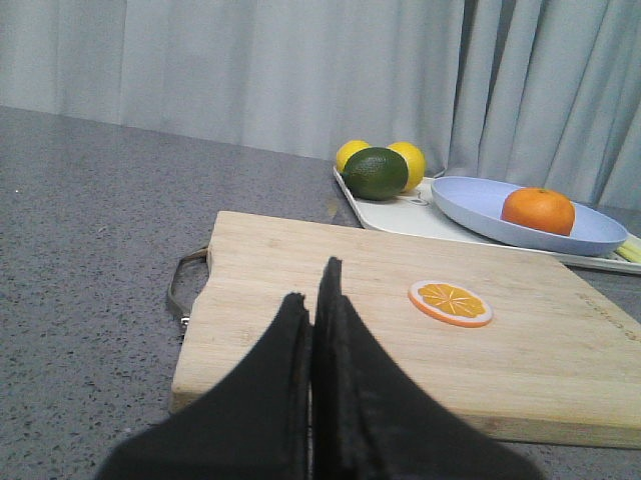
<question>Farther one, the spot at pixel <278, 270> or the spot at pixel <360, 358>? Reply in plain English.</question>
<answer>Measured from the camera, the farther of the spot at pixel <278, 270> and the spot at pixel <360, 358> is the spot at pixel <278, 270>.</answer>
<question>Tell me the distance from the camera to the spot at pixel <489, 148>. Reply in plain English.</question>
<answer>The spot at pixel <489, 148> sits 0.815 m from the camera.</answer>
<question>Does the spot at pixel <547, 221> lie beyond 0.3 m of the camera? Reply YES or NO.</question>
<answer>YES</answer>
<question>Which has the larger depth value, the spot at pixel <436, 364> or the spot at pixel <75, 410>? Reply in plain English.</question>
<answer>Of the pair the spot at pixel <436, 364> and the spot at pixel <75, 410>, the one farther out is the spot at pixel <436, 364>.</answer>
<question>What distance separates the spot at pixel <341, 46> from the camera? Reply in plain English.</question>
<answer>In camera coordinates, the spot at pixel <341, 46> has a depth of 0.731 m.</answer>
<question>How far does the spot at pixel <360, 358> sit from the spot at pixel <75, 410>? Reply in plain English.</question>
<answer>The 3D distance between the spot at pixel <75, 410> and the spot at pixel <360, 358> comes to 0.182 m.</answer>
